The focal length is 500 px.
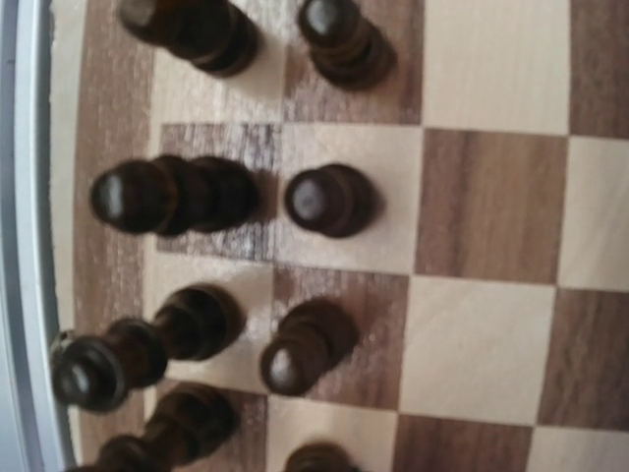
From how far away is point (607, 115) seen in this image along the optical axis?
91 mm

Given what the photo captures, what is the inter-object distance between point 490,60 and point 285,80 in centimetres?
4.4

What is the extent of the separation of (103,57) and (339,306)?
0.276 feet

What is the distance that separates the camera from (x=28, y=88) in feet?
0.497

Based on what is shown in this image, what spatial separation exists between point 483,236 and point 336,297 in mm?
33

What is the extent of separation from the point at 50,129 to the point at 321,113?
9.9 cm

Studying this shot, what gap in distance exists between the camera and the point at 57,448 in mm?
160

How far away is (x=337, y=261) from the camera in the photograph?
10.6 cm

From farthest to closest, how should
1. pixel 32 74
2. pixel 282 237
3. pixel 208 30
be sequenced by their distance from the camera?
pixel 32 74, pixel 282 237, pixel 208 30

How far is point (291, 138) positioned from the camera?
0.351 feet

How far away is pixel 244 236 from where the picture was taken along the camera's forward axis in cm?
11.1

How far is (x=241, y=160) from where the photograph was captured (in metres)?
0.110

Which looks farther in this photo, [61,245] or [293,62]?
[61,245]

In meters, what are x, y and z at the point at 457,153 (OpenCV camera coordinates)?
(0.030, -0.017, 0.099)

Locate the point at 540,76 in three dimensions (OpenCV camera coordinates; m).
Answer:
(0.047, -0.032, 0.094)

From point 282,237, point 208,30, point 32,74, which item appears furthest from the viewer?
point 32,74

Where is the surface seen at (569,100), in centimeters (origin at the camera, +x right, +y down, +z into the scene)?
(5.3, -2.7, 9.3)

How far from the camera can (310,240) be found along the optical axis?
108 millimetres

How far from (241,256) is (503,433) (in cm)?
7.0

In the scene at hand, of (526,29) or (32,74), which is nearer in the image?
(526,29)

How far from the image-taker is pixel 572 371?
96 millimetres

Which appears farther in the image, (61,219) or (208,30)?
(61,219)

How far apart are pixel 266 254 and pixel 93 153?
0.170 feet
